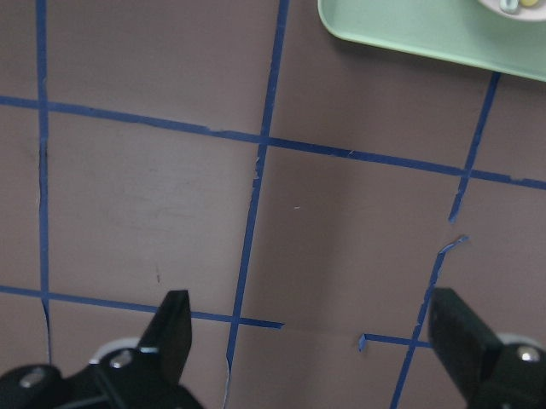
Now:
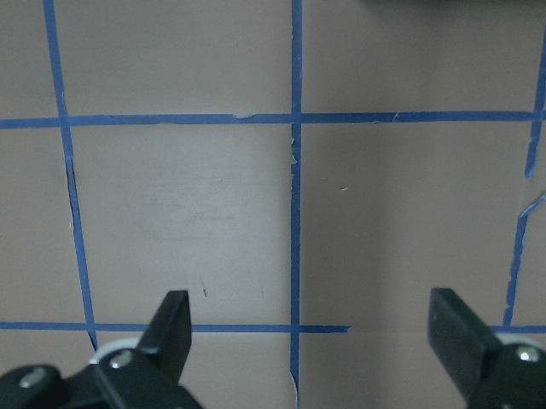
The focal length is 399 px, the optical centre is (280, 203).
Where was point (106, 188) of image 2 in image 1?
[77, 172]
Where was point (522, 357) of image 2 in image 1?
on the gripper
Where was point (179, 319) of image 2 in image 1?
on the gripper
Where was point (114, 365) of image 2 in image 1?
on the gripper
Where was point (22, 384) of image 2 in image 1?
on the gripper
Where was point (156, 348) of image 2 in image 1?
on the gripper
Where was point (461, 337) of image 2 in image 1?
on the gripper
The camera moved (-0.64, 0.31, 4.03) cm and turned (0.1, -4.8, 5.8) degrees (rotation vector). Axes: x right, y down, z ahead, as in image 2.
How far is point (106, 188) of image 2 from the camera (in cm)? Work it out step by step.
Same point in image 1: (77, 172)
Lens distortion: small
Corrected for the turn = (77, 172) rotated by (-0.1, 4.8, -5.8) degrees = (115, 192)
Parallax in x = 115 − 106 = 9 px, too small to triangulate
Depth by eye ≈ 42.2 cm
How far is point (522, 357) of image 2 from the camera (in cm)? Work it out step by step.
Same point in image 1: it moves with the camera, so can't triangulate
Depth by eye ≈ 9.7 cm
